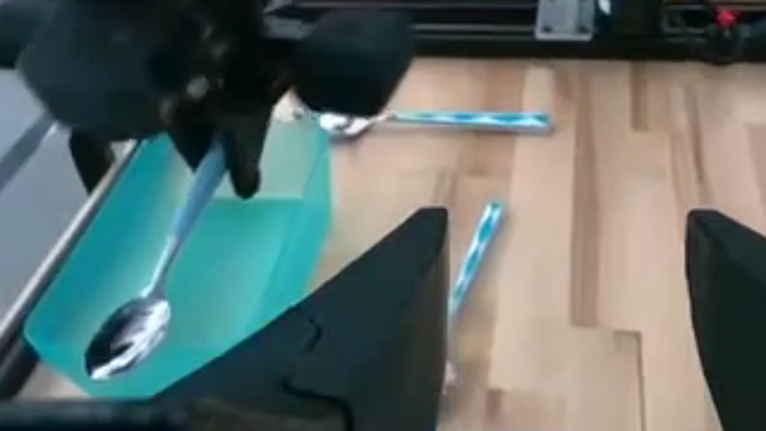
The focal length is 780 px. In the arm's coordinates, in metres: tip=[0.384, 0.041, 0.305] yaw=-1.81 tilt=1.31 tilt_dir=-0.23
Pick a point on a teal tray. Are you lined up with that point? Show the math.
Teal tray: at (240, 278)
Spot straight below the gripper: below the image
Gap right in the image ≈ -0.197 m
Gap up in the image ≈ 0.270 m
Image right, in the arm's axes = (cos(yaw), sin(yaw)) = (cos(-1.81), sin(-1.81)) = (-0.237, -0.972)
Image up, in the arm's axes = (-sin(yaw), cos(yaw)) = (0.972, -0.237)
Move = gap right × image right + gap up × image up = -0.197 × (-0.237, -0.972) + 0.270 × (0.972, -0.237) = (0.309, 0.127) m
Goal = tip + move = (0.384, 0.041) + (0.309, 0.127) = (0.693, 0.168) m
Distance to move = √(0.309² + 0.127²) = 0.334 m
Lined up (within 0.02 m)? 0.334 ≥ 0.02, so no
